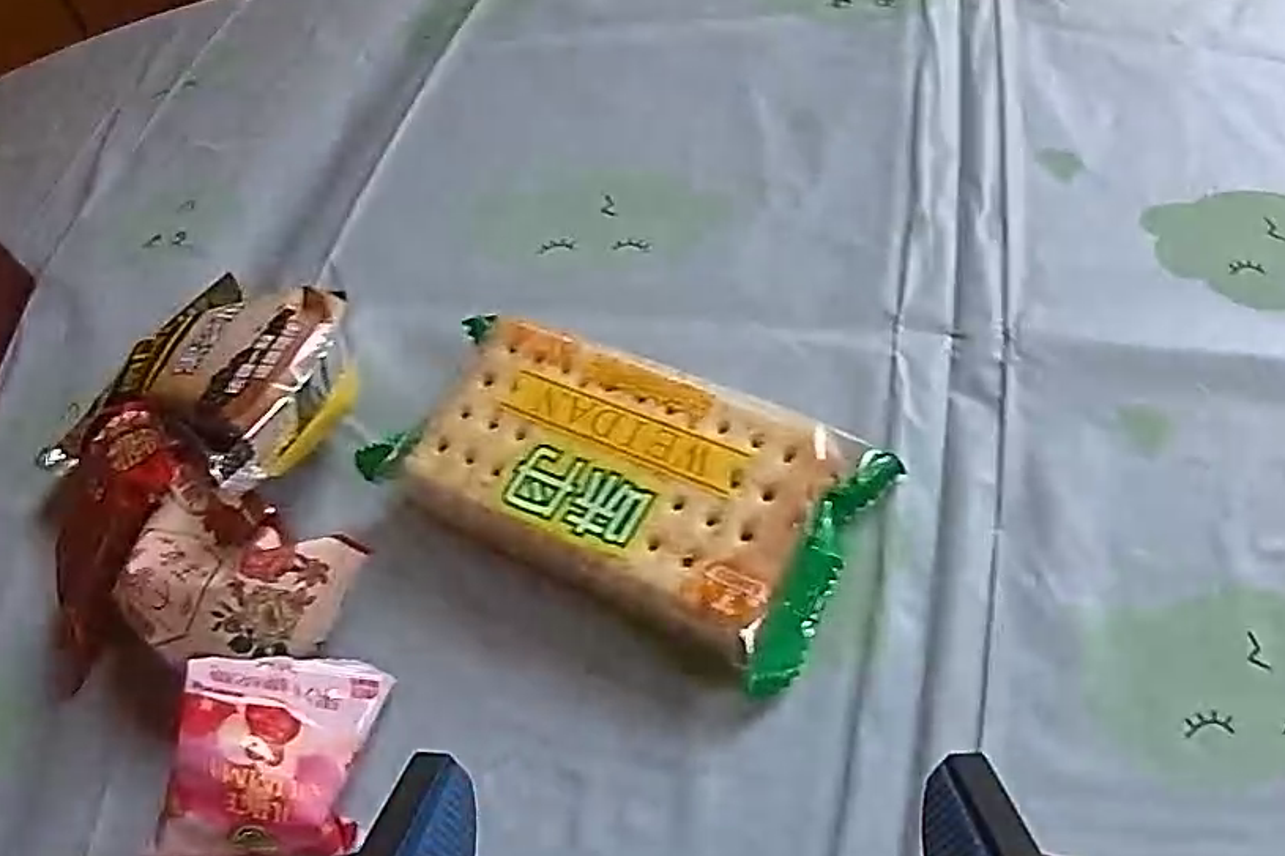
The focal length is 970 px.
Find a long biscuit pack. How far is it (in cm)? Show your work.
Pixel: (696, 502)
Edges: (570, 578), (685, 375)
Size in pixels = √((685 - 570)² + (578 - 375)²) = 233 px
Physical size ≈ 4.9 cm
Distance = focal length · physical size / size in pixels = 970 · 4.9 / 233 = 20.4 cm
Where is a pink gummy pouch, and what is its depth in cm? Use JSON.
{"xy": [275, 730], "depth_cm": 17.1}
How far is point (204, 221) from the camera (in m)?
0.31
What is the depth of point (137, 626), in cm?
19.4
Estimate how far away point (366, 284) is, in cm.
26.6
